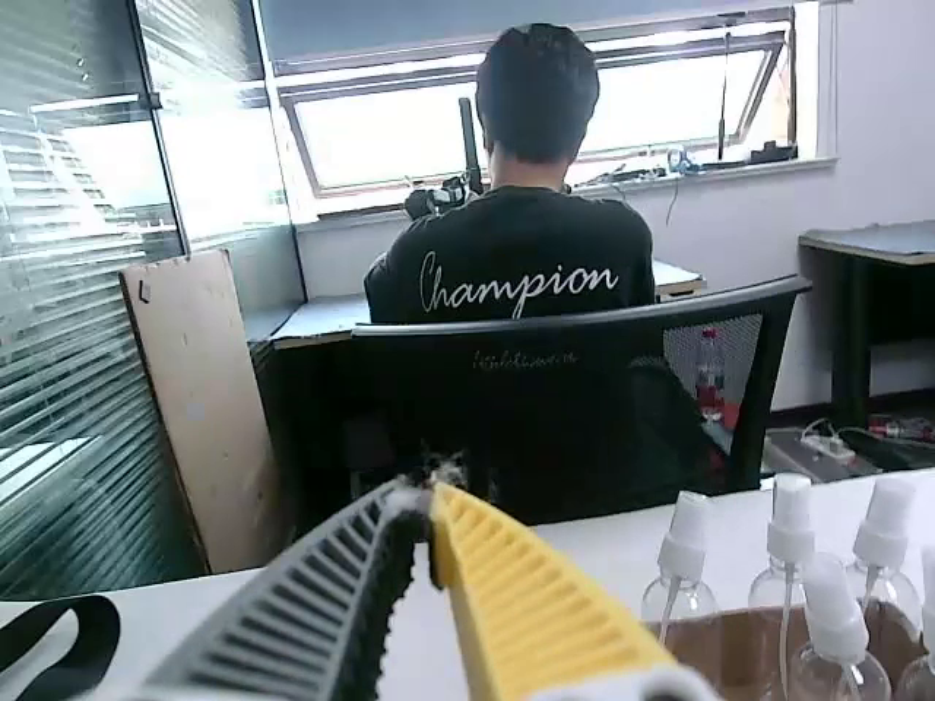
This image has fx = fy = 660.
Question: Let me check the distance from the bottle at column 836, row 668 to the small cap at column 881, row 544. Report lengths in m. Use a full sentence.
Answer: The vector from the bottle at column 836, row 668 to the small cap at column 881, row 544 has a length of 0.09 m.

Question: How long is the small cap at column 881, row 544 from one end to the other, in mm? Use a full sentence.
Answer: The real-world length of the small cap at column 881, row 544 comes to approximately 46 mm.

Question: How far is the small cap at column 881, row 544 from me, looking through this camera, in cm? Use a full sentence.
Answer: Along the camera's viewing axis, the small cap at column 881, row 544 is 34 cm out.

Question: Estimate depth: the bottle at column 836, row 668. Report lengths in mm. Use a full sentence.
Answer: The bottle at column 836, row 668 is at a depth of 285 mm.

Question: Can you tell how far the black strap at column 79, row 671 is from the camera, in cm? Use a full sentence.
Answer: The distance from the camera to the black strap at column 79, row 671 is 53 cm.

